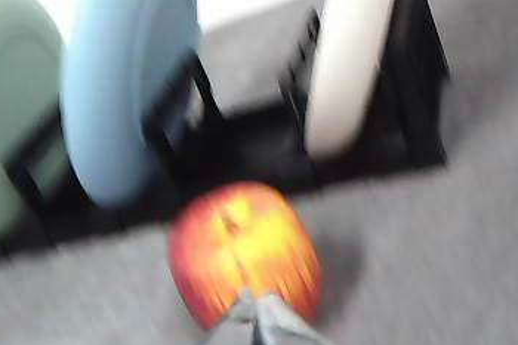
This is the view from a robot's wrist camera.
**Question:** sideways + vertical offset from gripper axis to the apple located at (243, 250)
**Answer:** 0.6 centimetres to the left; 6.3 centimetres down

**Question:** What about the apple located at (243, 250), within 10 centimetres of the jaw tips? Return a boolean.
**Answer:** False

